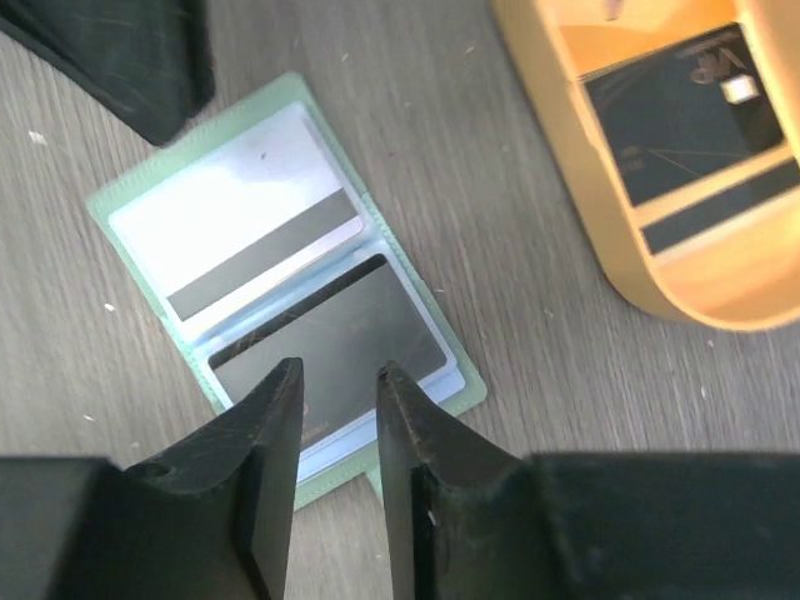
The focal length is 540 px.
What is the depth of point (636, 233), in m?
0.185
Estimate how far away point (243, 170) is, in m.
0.214
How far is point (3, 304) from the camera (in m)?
0.231
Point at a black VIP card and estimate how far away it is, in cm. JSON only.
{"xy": [683, 106], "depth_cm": 21.5}
